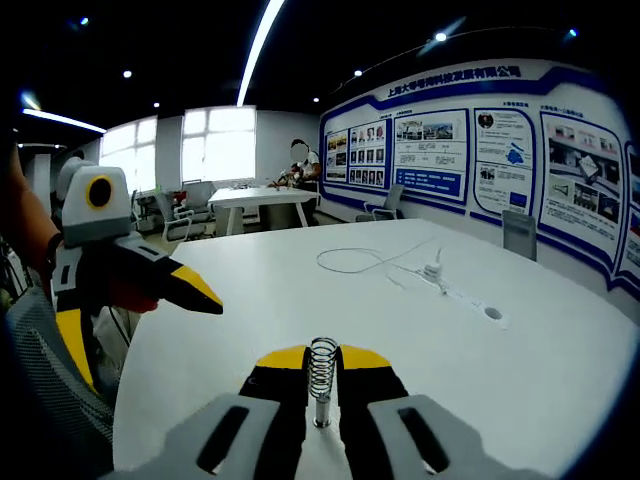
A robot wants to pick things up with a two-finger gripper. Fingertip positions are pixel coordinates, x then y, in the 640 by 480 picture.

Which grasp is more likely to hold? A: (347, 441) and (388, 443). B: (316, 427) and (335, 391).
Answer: B

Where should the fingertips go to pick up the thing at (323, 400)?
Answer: [[298, 417], [343, 396]]

